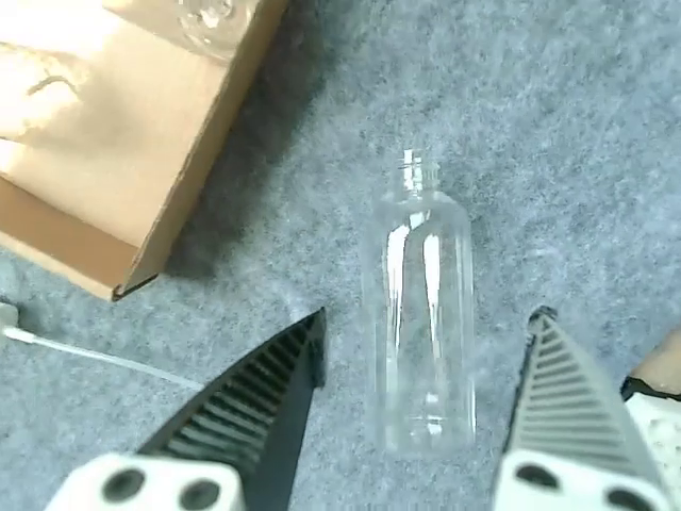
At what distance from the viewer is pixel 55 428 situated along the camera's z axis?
0.25m

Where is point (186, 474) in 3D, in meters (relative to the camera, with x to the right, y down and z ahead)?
(-0.024, 0.034, 0.075)

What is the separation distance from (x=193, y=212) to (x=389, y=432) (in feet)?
0.46

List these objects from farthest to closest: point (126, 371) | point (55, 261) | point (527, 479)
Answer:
point (126, 371) → point (55, 261) → point (527, 479)

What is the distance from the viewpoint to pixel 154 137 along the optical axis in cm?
20.9

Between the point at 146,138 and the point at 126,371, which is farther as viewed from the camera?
the point at 126,371

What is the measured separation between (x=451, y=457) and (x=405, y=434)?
25mm

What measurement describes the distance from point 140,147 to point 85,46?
4.6cm

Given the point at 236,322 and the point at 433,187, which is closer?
the point at 433,187

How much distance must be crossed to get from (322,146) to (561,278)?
0.12m

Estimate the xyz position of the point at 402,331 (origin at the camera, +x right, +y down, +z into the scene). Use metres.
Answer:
(0.029, 0.035, 0.223)

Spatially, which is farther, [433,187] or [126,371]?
[126,371]

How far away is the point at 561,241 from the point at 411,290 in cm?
6.8

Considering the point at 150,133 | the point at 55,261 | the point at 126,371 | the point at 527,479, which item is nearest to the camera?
the point at 527,479

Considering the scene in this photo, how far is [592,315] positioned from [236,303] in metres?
0.16

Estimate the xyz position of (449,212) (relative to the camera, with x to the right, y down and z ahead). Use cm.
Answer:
(4.8, -1.9, 20.8)

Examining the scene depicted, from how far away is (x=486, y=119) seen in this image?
197mm

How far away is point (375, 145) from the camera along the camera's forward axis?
0.20m

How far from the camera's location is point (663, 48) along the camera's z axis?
186 millimetres

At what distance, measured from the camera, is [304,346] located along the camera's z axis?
0.386 ft

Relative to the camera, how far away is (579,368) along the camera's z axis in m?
0.10

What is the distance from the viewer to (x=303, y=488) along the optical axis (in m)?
0.25

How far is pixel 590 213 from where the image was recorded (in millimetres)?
204
